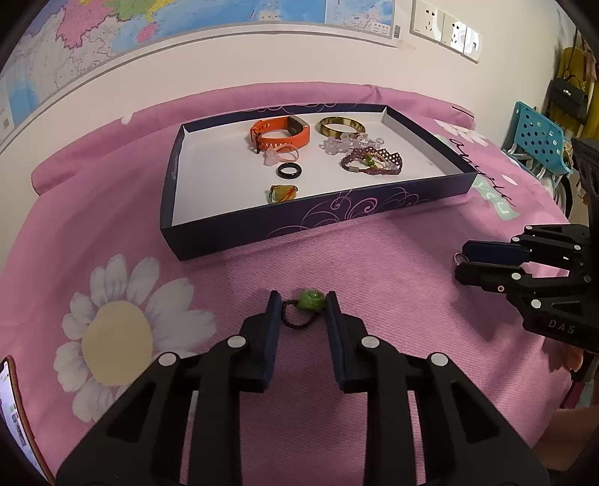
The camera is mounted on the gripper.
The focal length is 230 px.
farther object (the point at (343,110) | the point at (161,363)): The point at (343,110).
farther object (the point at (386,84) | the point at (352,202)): The point at (386,84).
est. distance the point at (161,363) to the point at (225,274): 79 mm.
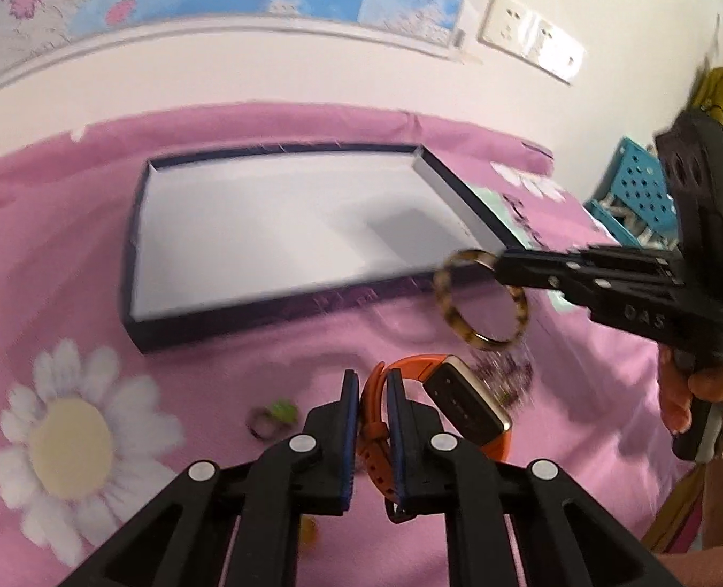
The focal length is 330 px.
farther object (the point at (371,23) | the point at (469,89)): The point at (469,89).
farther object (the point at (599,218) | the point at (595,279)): The point at (599,218).
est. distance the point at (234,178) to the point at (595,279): 293 mm.
